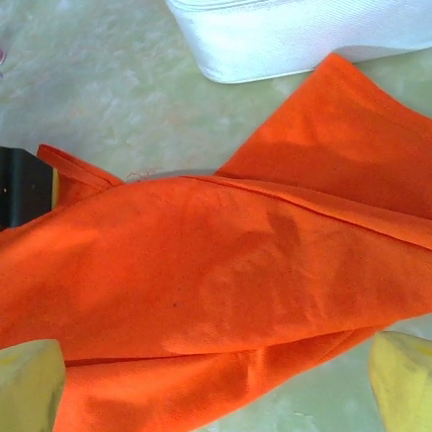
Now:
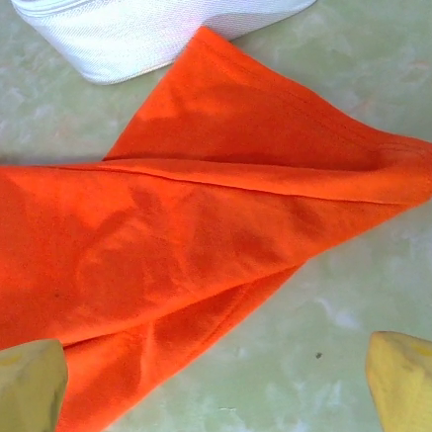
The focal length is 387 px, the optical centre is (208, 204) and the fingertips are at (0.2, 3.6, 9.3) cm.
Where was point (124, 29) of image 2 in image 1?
[261, 35]
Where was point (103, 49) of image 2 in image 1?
[234, 51]
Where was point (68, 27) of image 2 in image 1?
[211, 24]
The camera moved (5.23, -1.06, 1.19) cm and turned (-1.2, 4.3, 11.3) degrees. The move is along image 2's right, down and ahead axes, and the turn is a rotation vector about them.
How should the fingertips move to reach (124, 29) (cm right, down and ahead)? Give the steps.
Match in image 1: (261, 35)
Lens distortion: small
With the camera's turn undone = (261, 35) rotated by (1.2, -4.3, -11.3) degrees = (197, 22)
Shift in x = 197 − 124 = 73 px
Pixels from centre = 197 − 208 = -11 px
Depth = (focal length × move right − pixels from centre × move ahead) / shift = (387 × 5.23 − (-11) × 1.19) / 73 = (2024.01 − (-13.09)) / 73 = 2037.1 / 73 = 27.9 cm
Right of the camera = (x − centre x) × depth / focal length = (124 − 208) × 27.9 / 387 = -6.1 cm
Down from the camera = (y − centre y) × depth / focal length = (29 − 204) × 27.9 / 387 = -12.6 cm
Offset = (right, down, depth) − fingertips = (-6.1, -12.6, 27.9) − (0.2, 3.6, 9.3) = (-6.3, -16.2, 18.6) cm
Between the fingers? no
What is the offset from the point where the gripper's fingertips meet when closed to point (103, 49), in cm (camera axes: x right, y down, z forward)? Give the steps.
Match in image 1: (234, 51)
Lens distortion: small
With the camera's turn undone = (234, 51) rotated by (1.2, -4.3, -11.3) degrees = (174, 42)
Shift in x = 174 − 103 = 71 px
Pixels from centre = 174 − 208 = -34 px
Depth = (focal length × move right − pixels from centre × move ahead) / shift = (387 × 5.23 − (-34) × 1.19) / 71 = (2024.01 − (-40.46)) / 71 = 2064.47 / 71 = 29.1 cm
Right of the camera ≈ -8.0 cm
Down from the camera ≈ -11.7 cm
Offset = (right, down, depth) − fingertips = (-8.0, -11.7, 29.1) − (0.2, 3.6, 9.3) = (-8.2, -15.3, 19.8) cm
Between the fingers? no
